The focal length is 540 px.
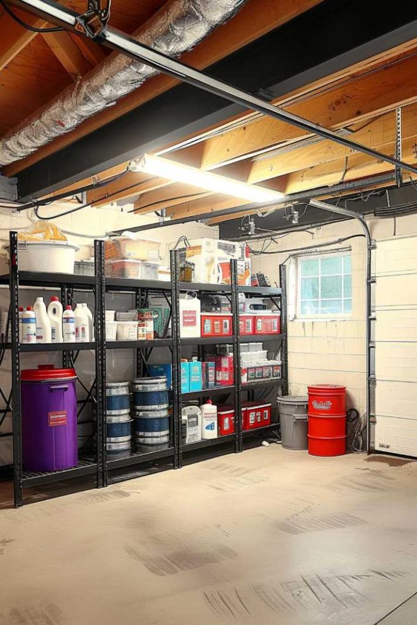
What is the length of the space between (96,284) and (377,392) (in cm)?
332

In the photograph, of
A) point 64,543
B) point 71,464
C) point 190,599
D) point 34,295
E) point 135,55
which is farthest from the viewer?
point 34,295

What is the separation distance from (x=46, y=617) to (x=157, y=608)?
567 mm

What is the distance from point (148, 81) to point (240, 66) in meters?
0.70

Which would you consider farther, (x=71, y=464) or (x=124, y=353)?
(x=124, y=353)

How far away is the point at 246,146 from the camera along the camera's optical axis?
4168 mm

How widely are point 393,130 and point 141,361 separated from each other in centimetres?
363

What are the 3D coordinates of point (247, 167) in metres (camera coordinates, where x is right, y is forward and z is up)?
(0.36, 5.01, 1.35)

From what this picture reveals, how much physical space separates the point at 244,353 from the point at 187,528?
307cm

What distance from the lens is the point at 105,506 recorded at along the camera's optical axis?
4.47 m

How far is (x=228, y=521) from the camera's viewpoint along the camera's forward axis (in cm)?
410

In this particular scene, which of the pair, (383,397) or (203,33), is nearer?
(203,33)

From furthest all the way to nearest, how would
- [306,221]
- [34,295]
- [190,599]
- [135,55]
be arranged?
[306,221], [34,295], [190,599], [135,55]

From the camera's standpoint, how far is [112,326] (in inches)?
203

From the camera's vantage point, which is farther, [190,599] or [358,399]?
[358,399]

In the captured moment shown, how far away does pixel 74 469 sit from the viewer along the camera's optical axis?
15.6 ft

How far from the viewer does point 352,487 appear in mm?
4867

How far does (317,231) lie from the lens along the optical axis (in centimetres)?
684

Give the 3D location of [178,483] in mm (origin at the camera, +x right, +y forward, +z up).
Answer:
(-284, 5113, -1625)

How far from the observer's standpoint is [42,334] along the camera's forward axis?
4633mm

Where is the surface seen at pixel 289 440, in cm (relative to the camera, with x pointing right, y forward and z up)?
(97, 645, -154)

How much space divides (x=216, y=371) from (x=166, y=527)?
2.68 m

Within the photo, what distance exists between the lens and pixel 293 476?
17.3 ft
